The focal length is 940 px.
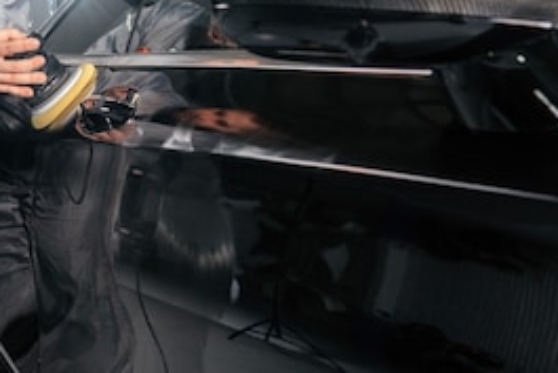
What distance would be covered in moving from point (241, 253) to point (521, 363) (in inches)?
14.0

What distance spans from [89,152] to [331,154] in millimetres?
550

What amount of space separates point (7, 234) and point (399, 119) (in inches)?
38.9

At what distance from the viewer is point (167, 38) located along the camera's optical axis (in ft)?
4.57

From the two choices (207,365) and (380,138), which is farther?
(207,365)

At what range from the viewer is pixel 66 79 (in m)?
1.40

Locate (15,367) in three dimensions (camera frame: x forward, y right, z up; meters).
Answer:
(1.62, -0.46, -0.32)

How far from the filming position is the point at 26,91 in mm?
1391

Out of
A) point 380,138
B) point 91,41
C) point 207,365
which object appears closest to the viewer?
point 380,138

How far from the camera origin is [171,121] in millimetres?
1152

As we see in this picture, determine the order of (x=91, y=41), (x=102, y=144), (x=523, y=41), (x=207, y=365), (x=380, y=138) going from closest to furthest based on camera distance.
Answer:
(x=523, y=41)
(x=380, y=138)
(x=207, y=365)
(x=102, y=144)
(x=91, y=41)

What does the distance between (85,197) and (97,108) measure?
0.13 metres

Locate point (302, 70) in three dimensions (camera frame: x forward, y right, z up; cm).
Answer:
(101, 2, 13)

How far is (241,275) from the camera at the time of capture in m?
0.93

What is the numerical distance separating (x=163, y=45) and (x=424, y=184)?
0.73m

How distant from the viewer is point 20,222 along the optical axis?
5.12ft

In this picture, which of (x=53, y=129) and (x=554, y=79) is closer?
(x=554, y=79)

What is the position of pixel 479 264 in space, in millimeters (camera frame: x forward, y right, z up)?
(684, 142, -55)

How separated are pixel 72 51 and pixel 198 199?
0.83 meters

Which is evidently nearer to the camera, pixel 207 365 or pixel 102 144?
pixel 207 365

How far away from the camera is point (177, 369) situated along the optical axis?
3.40 ft

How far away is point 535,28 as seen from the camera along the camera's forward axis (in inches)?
23.8

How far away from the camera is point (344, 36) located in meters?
0.66
